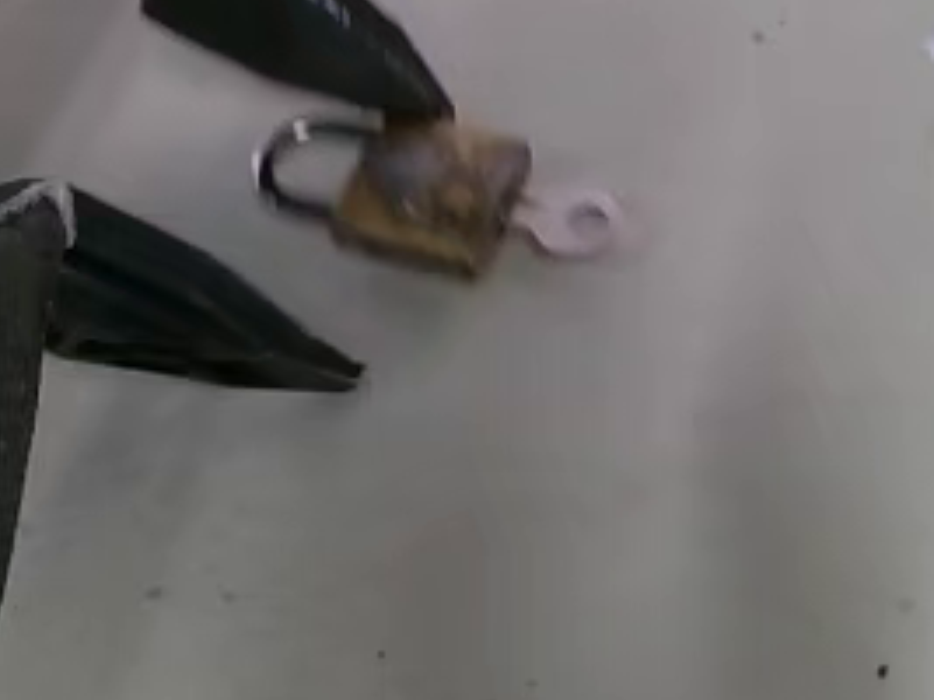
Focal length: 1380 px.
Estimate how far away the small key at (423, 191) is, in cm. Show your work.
Real span ≈ 5.7 cm
Edge pixels: (261, 151), (618, 240)
Apparent span = √((618 - 261)² + (240 - 151)²) = 368 px
Distance = focal length · real span / apparent span = 1380 · 5.7 / 368 = 21.4 cm
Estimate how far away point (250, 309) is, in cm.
17.8
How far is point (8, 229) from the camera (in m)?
0.091
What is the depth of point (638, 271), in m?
0.193
